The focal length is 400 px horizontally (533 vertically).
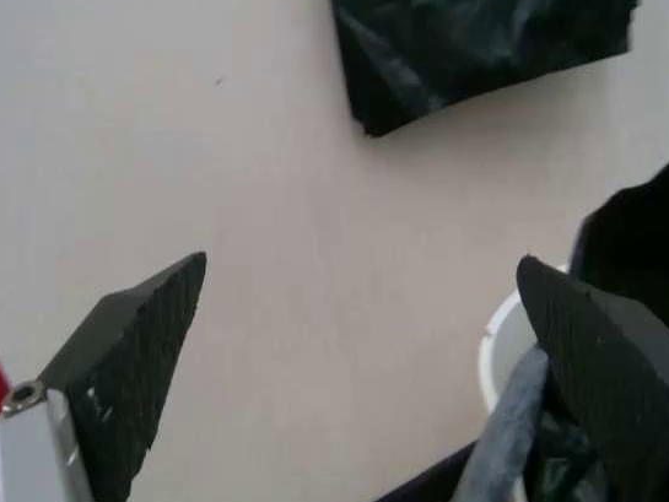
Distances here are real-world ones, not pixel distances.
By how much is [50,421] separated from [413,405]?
0.50 metres

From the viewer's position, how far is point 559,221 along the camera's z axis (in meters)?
0.53

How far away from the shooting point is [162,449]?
1.473 ft

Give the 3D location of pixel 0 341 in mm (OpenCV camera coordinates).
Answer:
(-333, 68, 387)

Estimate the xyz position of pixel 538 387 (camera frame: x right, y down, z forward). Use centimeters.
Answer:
(10.8, 5.4, 21.0)

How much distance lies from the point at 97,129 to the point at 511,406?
38.7 centimetres

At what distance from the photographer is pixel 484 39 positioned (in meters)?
0.41

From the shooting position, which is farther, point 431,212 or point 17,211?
point 431,212

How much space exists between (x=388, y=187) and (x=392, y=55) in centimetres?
10.6

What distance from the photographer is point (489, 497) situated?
0.20 m

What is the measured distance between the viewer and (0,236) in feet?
1.21

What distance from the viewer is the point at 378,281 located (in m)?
0.48

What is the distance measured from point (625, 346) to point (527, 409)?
0.444ft

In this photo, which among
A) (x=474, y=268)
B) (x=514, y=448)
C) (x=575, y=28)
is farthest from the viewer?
(x=474, y=268)

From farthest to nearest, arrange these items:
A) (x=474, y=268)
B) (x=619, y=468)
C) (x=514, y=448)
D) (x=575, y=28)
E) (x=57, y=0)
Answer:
(x=474, y=268) > (x=575, y=28) > (x=57, y=0) > (x=514, y=448) > (x=619, y=468)

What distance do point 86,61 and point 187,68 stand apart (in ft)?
0.29

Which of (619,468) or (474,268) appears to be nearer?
(619,468)

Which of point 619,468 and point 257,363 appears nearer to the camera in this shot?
point 619,468

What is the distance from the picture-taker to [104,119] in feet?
1.23

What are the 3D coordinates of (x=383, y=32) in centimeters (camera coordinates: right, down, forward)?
(4.9, -16.1, 40.0)

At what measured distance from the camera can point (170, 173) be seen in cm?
39.7

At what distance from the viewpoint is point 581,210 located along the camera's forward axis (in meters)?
0.53

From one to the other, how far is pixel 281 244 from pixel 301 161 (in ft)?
0.23
